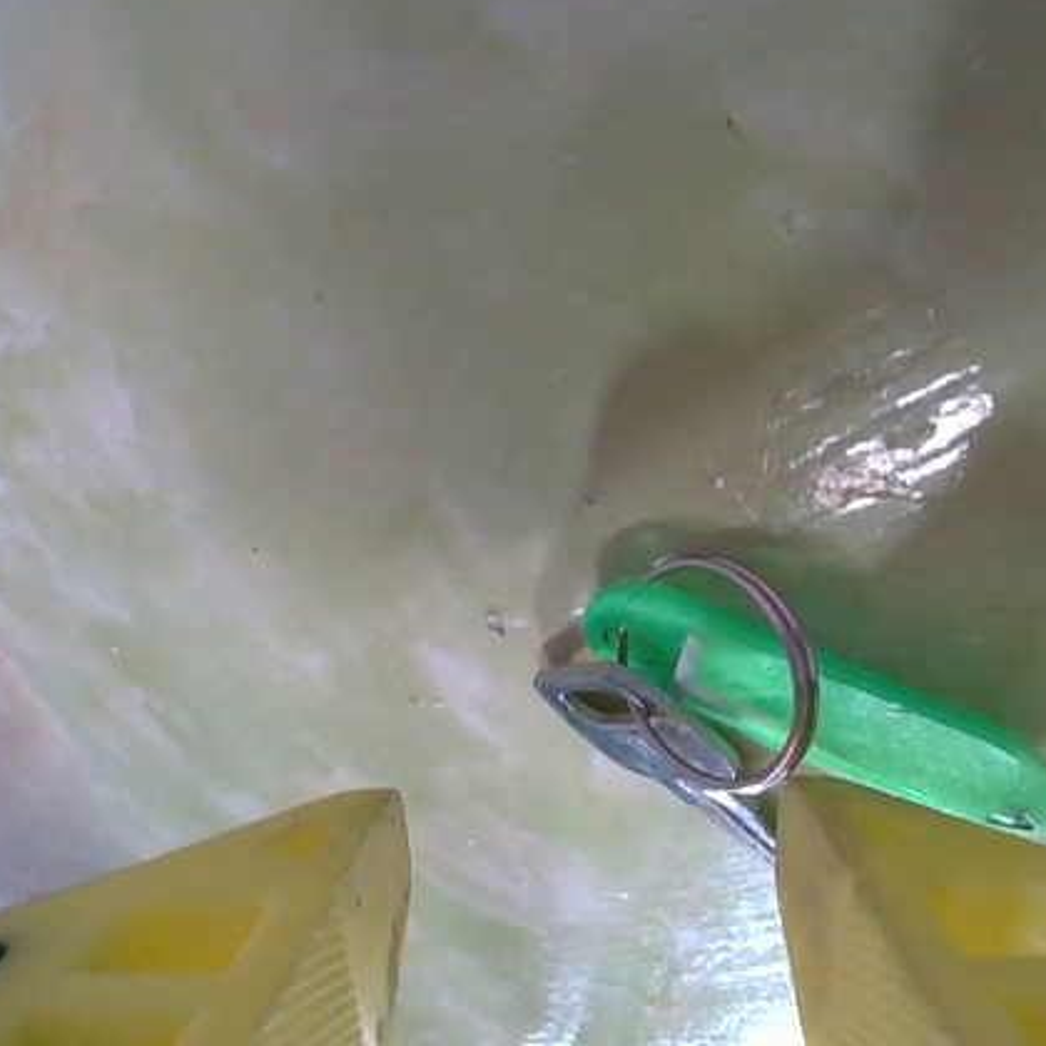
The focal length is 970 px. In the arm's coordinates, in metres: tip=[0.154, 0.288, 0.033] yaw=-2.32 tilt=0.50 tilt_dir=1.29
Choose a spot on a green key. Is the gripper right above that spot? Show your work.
Green key: pixel (892, 735)
Spot straight below the gripper: (660, 697)
Offset right in the image: about 0.024 m
Offset up in the image: about 0.007 m (as if seen from straight overhead; perspective puts the point's pixel below the landing spot)
Image right, in the arm's axes = (cos(yaw), sin(yaw)) = (cos(-2.32), sin(-2.32)) = (-0.681, -0.732)
Image up, in the arm's axes = (-sin(yaw), cos(yaw)) = (0.732, -0.681)
Move = offset right * image right + offset up * image up = 0.024 * (-0.681, -0.732) + 0.007 * (0.732, -0.681) = (-0.011, -0.022) m
New position = tip + move = (0.154, 0.288) + (-0.011, -0.022) = (0.143, 0.266) m
Distance to move = sqrt((-0.011)^2 + (-0.022)^2) = 0.025 m
Lined up (within 0.02 m)? 0.025 >= 0.02, so no
